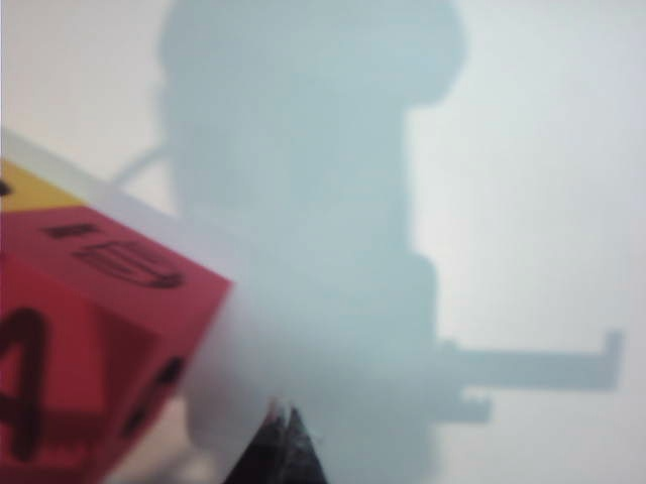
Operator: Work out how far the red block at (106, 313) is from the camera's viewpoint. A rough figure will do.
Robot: 9 centimeters
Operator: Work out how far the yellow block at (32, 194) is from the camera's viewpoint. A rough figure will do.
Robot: 13 centimeters
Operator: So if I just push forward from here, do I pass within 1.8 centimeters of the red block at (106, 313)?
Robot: no
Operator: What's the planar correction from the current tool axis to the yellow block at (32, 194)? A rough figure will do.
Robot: left by 7 centimeters, up by 3 centimeters
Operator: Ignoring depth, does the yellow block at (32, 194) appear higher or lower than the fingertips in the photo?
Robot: higher
